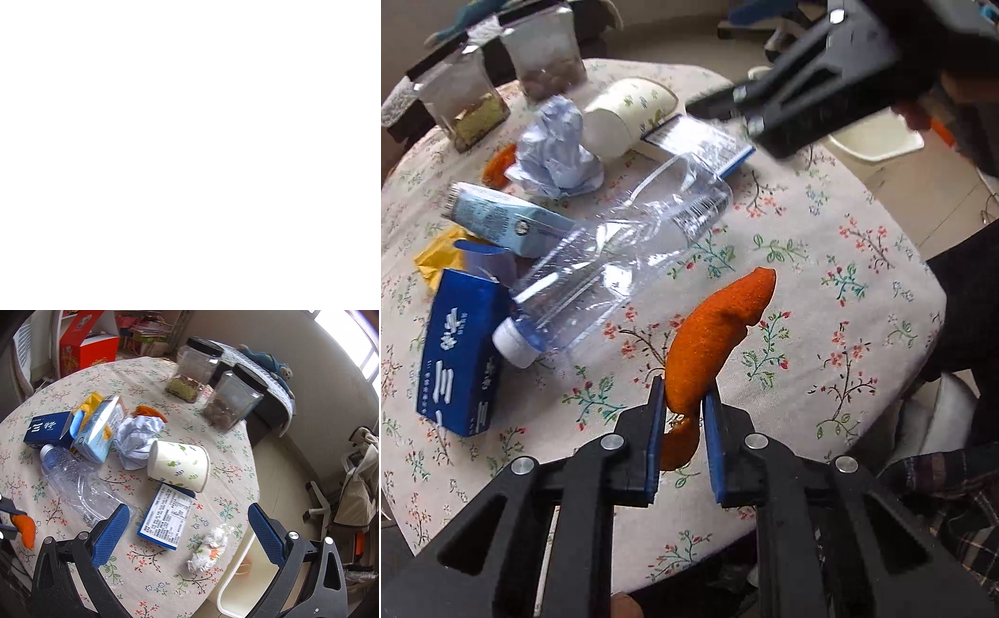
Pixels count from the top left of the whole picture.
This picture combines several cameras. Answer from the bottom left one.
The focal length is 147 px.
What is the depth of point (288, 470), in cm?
90.3
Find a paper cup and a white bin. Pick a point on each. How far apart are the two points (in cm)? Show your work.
Paper cup: at (180, 464), depth ≈ 19.4 cm
White bin: at (249, 578), depth ≈ 34.2 cm
Offset in the image plane ≈ 42.4 cm
Depth offset = 34.2 - 19.4 = 14.8 cm
Distance = √(offset in the image plane² + depth offset²) = √(42.4² + 14.8²) = 44.9 cm
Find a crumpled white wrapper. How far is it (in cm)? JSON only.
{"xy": [211, 547], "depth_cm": 18.2}
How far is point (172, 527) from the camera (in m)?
0.184
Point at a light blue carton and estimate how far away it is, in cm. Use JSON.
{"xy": [99, 433], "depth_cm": 17.9}
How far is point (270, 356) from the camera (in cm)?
57.8
